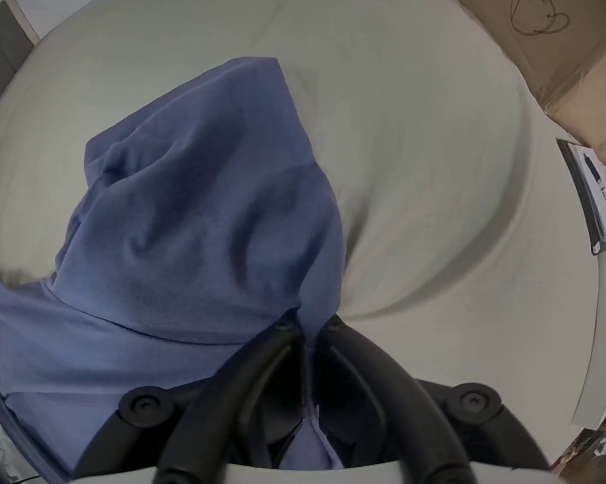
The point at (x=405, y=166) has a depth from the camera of 4.9 inches.
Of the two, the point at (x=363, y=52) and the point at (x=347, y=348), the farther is the point at (x=363, y=52).
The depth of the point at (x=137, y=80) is 5.0 inches.
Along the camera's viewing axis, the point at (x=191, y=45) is 5.3 inches out.
